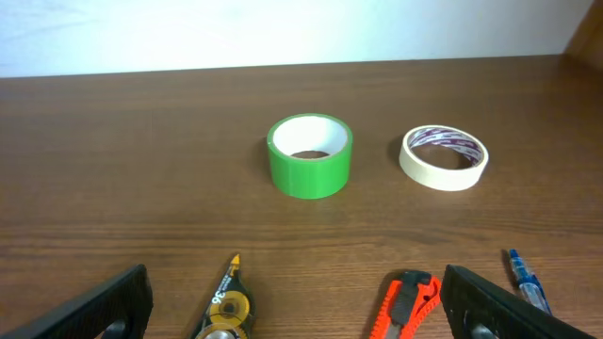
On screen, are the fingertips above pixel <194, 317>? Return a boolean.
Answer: True.
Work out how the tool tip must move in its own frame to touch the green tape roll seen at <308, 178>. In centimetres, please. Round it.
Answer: Right by 1 centimetre / down by 6 centimetres / forward by 20 centimetres.
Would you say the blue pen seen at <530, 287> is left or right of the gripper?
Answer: Right.
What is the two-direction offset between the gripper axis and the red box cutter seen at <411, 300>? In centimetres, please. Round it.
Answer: The alignment correction needed for the red box cutter seen at <411, 300> in the gripper's frame is 8 centimetres to the right and 11 centimetres down.
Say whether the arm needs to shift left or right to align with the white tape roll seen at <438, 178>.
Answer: Right.
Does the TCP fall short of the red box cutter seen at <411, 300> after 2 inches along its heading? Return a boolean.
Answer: True
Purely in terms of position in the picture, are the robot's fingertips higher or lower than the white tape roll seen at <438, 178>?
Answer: The robot's fingertips are lower in the picture.
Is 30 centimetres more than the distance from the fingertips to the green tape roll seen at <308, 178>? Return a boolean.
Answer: True
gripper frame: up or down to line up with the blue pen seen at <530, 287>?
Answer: In the gripper's own frame, the vertical direction toward the blue pen seen at <530, 287> is down.
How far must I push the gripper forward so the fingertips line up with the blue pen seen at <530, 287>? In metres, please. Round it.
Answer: 0.10 metres.
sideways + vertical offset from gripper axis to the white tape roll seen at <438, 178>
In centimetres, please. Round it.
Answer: Right by 15 centimetres / down by 7 centimetres.
